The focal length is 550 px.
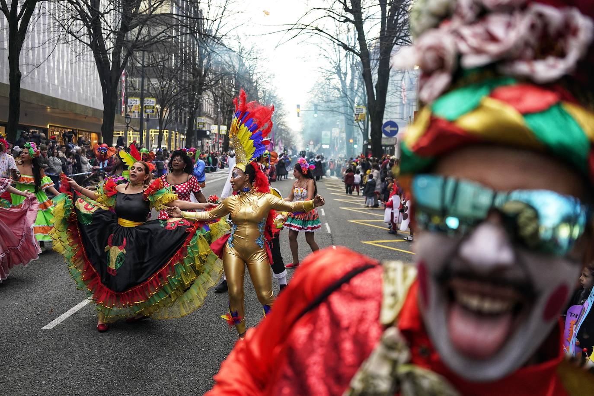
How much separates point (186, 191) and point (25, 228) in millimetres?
2525

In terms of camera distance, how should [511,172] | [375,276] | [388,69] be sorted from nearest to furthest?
[511,172] < [375,276] < [388,69]

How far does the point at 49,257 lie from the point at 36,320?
4.11 m

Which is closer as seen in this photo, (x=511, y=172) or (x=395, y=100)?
(x=511, y=172)

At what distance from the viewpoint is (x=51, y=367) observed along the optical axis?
16.1 ft

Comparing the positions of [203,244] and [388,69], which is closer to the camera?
[203,244]

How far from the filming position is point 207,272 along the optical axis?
20.5ft

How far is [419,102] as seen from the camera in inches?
43.1

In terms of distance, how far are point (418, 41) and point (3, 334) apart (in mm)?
5954

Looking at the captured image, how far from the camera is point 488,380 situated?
949mm

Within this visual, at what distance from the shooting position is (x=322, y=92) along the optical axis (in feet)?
197

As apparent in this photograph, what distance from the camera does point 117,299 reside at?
5.98 metres

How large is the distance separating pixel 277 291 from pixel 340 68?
38586 millimetres

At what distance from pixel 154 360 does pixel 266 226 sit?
5.94 ft

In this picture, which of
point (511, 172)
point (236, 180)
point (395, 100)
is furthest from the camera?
point (395, 100)

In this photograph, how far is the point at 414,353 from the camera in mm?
1087

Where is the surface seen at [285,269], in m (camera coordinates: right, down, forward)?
(-0.18, 1.13, 8.65)

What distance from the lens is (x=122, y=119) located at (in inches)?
1603

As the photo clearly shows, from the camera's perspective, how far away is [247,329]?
612cm

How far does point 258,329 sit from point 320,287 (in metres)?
0.22

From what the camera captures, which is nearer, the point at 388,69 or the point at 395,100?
the point at 388,69

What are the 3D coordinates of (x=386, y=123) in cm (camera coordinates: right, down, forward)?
(308, -256, 1895)

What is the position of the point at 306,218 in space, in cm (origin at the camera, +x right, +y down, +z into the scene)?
(17, 37, 981)
